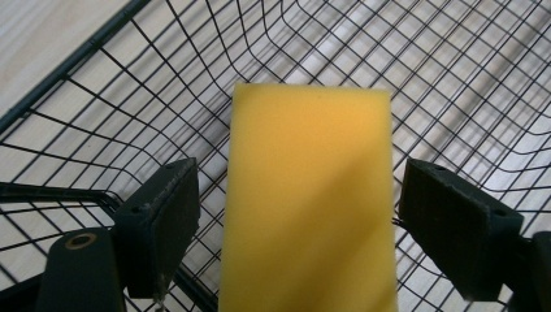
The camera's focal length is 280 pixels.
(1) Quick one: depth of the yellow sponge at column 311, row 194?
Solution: About 4.4 in.
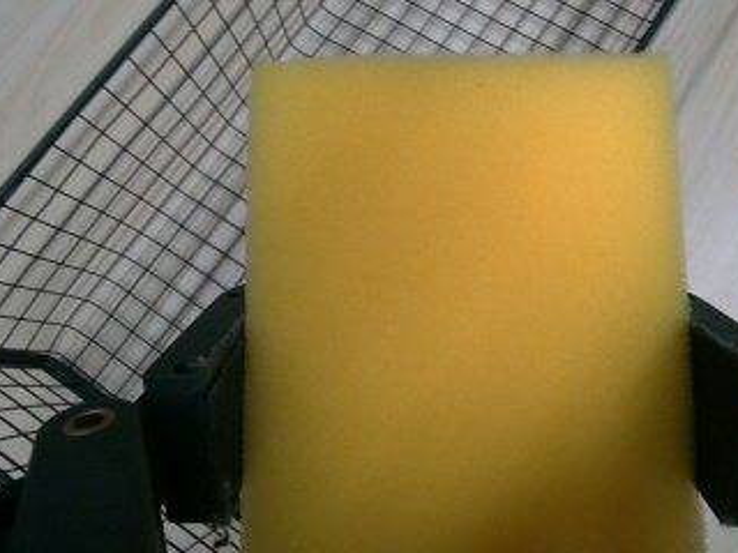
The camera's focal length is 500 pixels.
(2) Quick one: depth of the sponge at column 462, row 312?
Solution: About 2.8 in.
